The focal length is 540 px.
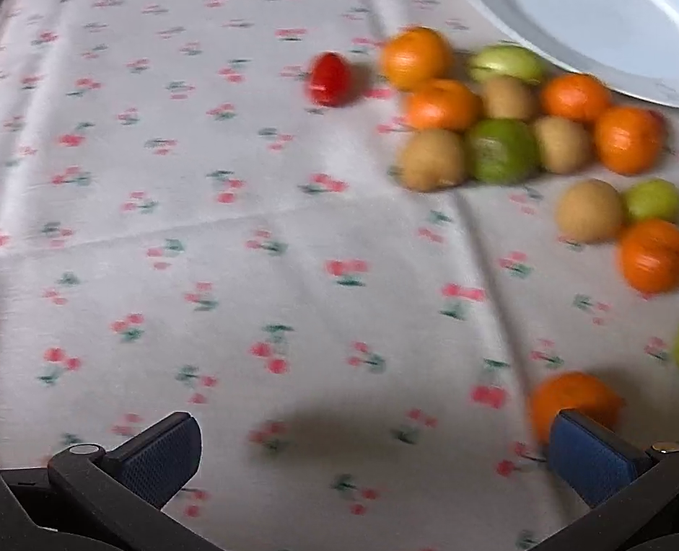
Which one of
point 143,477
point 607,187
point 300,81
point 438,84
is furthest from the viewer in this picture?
point 300,81

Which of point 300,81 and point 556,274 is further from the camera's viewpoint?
point 300,81

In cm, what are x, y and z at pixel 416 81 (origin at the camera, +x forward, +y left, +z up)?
(24.2, -3.6, 9.2)

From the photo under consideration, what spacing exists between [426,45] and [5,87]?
24.1 centimetres

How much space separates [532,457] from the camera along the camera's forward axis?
168mm

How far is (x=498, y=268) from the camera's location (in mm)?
207

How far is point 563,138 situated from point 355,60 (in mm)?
116

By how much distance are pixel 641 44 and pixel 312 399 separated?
302mm

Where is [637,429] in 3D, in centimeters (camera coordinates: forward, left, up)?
(17.1, -10.9, -5.7)

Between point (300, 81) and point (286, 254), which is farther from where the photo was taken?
point (300, 81)

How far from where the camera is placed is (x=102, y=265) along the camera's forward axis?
205 mm

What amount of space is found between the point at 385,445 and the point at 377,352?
3.4cm

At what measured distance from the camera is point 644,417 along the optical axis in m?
0.174

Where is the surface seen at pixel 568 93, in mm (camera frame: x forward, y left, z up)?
(230, -108, 88)

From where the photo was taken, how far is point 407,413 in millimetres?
177

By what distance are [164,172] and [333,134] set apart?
0.079m

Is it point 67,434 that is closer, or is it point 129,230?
point 67,434

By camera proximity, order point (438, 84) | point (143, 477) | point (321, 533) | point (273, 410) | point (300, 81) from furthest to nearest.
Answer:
point (300, 81) > point (438, 84) > point (273, 410) > point (321, 533) > point (143, 477)

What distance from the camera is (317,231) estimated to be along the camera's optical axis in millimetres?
214

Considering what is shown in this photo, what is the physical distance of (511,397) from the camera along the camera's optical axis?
0.179 meters

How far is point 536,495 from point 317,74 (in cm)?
20.2

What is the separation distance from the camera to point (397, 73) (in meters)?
0.244

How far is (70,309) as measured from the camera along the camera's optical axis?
0.194 meters
